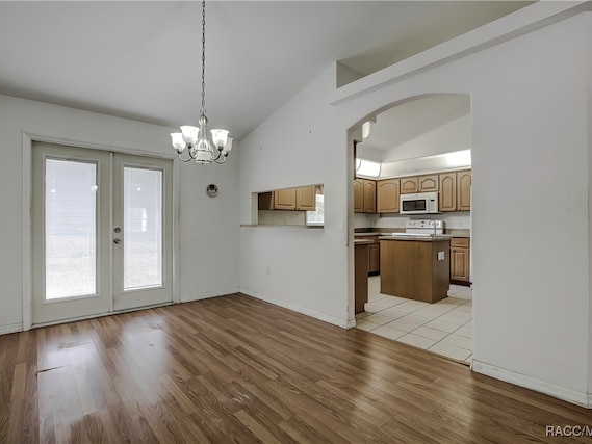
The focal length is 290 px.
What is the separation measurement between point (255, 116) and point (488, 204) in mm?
3185

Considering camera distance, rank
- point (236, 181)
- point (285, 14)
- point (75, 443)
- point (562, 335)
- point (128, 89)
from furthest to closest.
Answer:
point (236, 181)
point (128, 89)
point (285, 14)
point (562, 335)
point (75, 443)

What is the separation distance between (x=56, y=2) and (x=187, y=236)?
9.48ft

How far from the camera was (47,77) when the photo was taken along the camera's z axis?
2834 mm

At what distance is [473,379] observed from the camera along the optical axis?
2212 mm

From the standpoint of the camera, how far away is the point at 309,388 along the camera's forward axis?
2.08 metres

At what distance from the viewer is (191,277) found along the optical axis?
4.39m

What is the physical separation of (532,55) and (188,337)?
3.78 m

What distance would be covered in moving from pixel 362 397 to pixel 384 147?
17.4 feet

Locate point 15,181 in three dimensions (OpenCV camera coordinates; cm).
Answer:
(-304, -44, 306)

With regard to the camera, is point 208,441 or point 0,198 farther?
point 0,198

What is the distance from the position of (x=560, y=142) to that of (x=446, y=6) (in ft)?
5.18

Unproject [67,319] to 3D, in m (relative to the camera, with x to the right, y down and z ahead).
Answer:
(-2.77, 1.18, 3.43)

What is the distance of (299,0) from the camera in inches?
95.7

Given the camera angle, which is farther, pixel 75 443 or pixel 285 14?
pixel 285 14

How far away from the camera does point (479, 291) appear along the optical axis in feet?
7.60

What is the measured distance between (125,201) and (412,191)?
17.8 ft

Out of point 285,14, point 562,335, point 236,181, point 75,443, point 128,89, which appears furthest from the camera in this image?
point 236,181

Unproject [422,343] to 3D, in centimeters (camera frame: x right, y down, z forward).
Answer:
(124, 120, 286)

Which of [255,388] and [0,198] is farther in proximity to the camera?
[0,198]

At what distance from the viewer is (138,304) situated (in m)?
3.96

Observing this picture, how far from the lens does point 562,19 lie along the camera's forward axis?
6.36ft

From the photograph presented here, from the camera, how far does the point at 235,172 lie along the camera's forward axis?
16.0 feet
